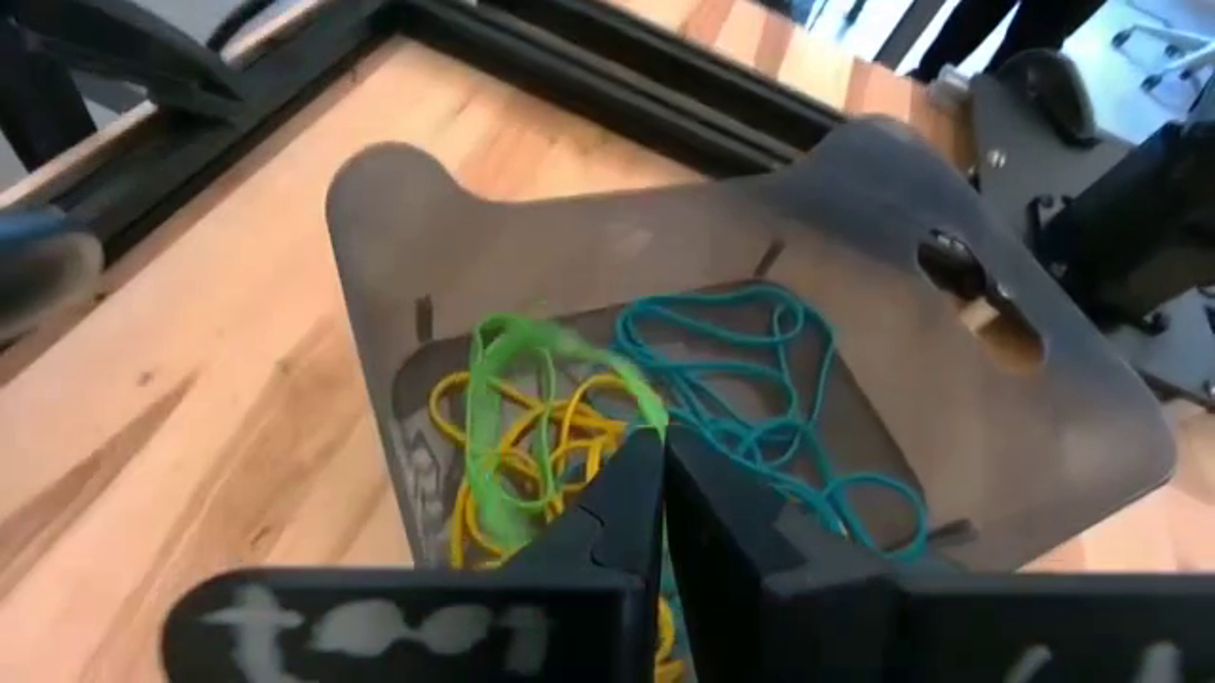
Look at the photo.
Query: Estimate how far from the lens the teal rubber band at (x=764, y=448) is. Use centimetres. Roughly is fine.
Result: The teal rubber band at (x=764, y=448) sits about 22 centimetres away.
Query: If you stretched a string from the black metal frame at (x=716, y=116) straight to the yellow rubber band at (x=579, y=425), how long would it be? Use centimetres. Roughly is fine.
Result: Estimated: 18 centimetres.
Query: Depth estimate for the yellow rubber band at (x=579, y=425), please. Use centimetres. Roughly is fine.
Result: 20 centimetres or so.
